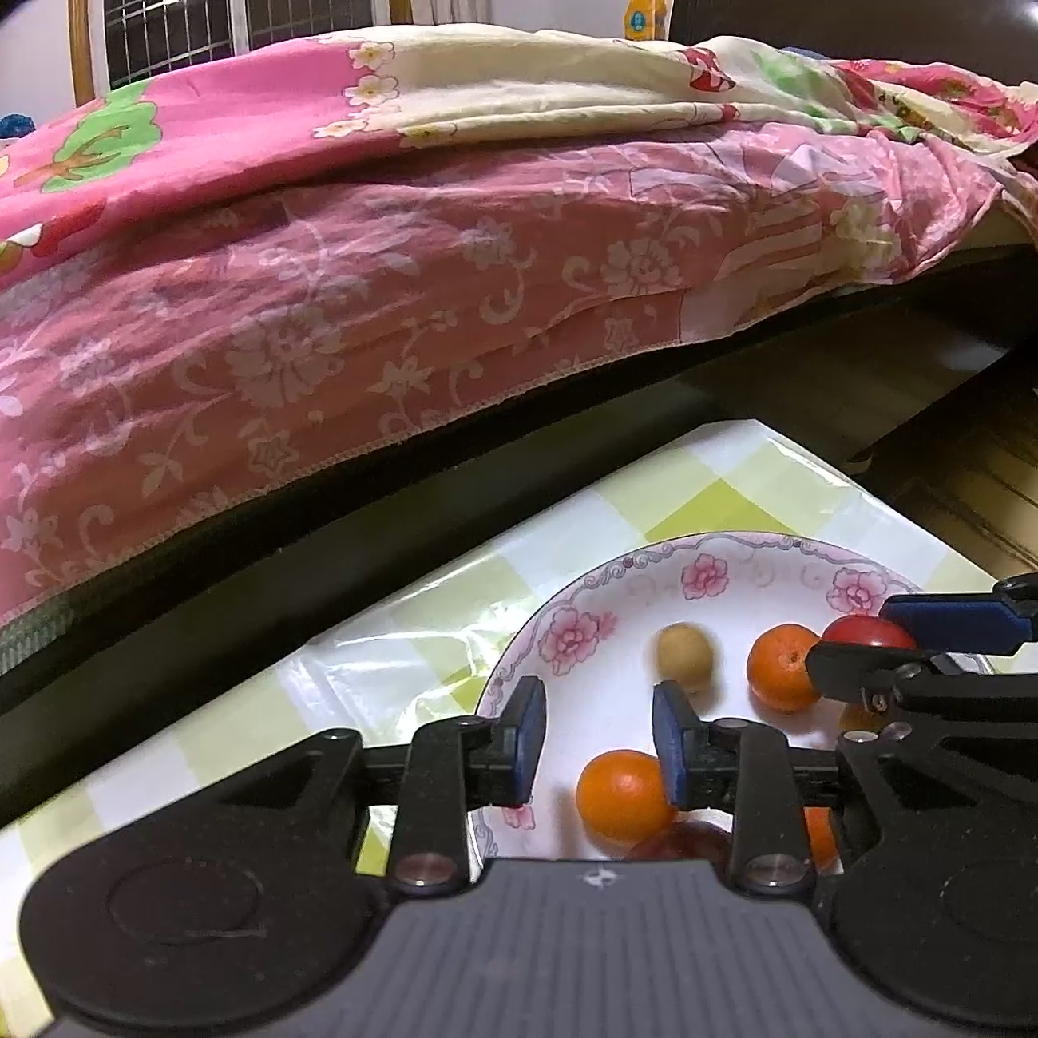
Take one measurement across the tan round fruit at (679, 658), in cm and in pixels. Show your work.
Actual span: about 2.2 cm
Edges: (655, 658), (715, 658)
Span in pixels = 715 - 655 = 60 px
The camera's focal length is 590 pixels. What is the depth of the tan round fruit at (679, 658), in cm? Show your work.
Distance from the camera = focal length * actual span / span in pixels = 590 * 2.2 / 60 = 21.6 cm
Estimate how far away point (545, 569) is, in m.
0.257
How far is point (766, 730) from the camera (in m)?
0.103
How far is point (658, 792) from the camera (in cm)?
16.5
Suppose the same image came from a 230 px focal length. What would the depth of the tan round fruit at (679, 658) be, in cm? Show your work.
Distance from the camera = focal length * actual span / span in pixels = 230 * 2.2 / 60 = 8.4 cm
